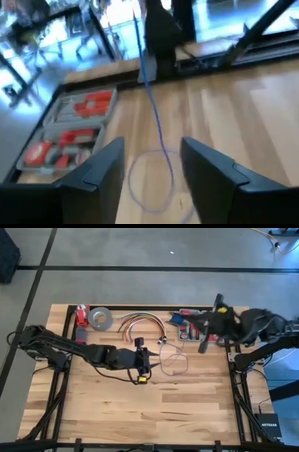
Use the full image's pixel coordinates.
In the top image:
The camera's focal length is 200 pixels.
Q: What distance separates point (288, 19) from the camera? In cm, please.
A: Maybe 53.9 centimetres.
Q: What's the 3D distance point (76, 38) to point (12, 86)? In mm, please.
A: Just about 1193 millimetres.
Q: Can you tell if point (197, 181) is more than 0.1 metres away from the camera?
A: no
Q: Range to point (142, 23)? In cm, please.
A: It's roughly 44.3 centimetres from the lens.
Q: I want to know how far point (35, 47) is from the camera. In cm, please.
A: Approximately 295.5 centimetres.
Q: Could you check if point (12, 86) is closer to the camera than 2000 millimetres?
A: no
